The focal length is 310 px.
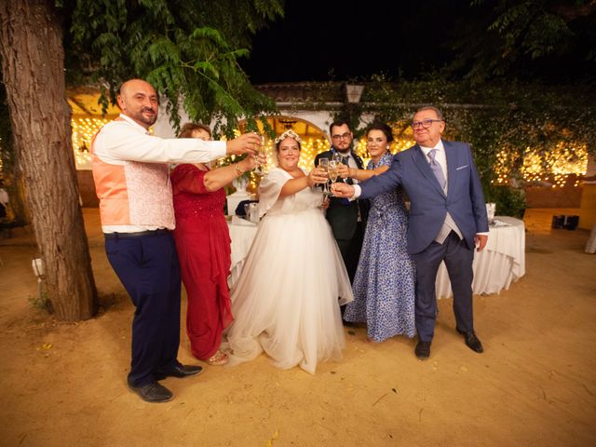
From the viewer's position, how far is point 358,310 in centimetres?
307

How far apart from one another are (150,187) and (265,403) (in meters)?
1.68

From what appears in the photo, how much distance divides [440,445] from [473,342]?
4.26 feet

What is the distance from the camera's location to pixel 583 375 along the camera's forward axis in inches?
96.4

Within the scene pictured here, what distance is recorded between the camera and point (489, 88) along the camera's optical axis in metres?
8.20

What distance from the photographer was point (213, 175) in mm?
2076

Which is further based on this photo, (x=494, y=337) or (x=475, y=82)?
(x=475, y=82)

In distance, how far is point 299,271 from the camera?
262 centimetres

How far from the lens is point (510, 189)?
8.21 m

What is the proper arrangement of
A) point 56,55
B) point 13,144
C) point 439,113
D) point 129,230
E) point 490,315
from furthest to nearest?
point 13,144
point 490,315
point 56,55
point 439,113
point 129,230

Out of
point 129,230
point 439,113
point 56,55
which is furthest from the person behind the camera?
point 56,55

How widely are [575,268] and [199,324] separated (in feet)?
19.6

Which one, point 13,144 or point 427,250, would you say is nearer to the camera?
point 427,250

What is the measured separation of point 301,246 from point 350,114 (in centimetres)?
689

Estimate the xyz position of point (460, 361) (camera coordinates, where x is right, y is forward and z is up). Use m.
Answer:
(1.41, 2.66, -1.20)

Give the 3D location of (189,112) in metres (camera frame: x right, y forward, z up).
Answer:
(-0.99, 2.80, 1.02)

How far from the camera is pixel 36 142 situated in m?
2.97

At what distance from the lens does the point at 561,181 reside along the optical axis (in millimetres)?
10703

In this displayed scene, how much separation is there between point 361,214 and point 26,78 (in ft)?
11.3

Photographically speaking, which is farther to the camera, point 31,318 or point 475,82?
point 475,82

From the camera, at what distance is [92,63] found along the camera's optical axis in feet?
12.0

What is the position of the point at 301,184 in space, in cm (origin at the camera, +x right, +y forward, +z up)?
(3, 235, 30)

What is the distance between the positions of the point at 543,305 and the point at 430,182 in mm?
2687
